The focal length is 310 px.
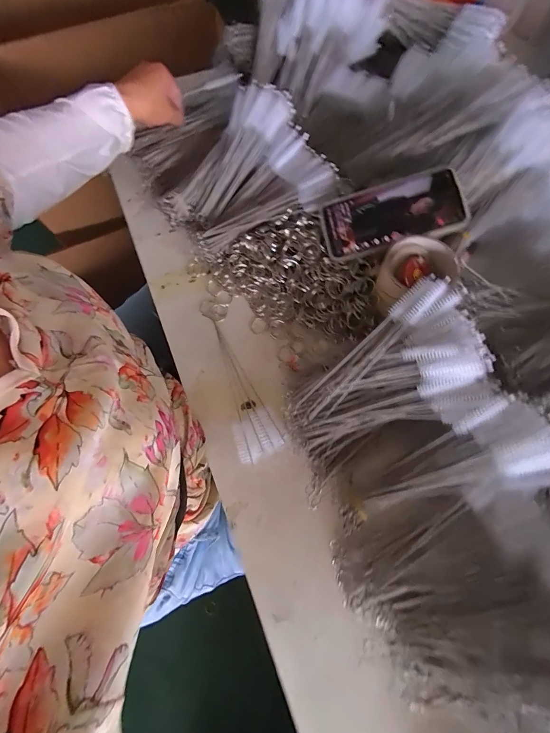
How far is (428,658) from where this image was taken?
0.28 meters

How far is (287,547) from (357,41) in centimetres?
76.4

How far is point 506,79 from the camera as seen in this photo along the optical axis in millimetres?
343

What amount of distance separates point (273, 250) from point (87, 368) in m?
0.28

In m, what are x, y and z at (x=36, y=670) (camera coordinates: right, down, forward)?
(-0.107, 0.136, 0.147)

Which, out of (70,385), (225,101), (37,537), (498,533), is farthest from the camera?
(225,101)

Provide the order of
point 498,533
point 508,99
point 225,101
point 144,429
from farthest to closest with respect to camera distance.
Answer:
point 225,101 → point 508,99 → point 498,533 → point 144,429

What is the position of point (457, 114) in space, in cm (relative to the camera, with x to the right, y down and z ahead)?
(22.2, -30.7, 37.1)

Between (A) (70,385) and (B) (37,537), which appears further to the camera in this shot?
(A) (70,385)

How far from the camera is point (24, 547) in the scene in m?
0.14

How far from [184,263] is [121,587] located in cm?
38.5

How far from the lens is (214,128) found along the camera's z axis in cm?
51.2

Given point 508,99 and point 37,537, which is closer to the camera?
point 37,537

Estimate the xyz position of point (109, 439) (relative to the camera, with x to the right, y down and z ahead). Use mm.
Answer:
(-106, 46, 203)

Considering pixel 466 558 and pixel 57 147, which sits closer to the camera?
pixel 466 558

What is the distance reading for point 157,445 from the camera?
23.5 cm

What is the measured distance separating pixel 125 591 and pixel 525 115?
0.55 metres

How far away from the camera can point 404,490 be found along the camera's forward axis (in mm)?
309

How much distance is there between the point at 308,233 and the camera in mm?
413

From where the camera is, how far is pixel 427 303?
12.12 inches

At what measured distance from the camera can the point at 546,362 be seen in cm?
34.2

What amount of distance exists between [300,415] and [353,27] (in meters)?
0.62

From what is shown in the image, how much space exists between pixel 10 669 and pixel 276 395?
0.922ft
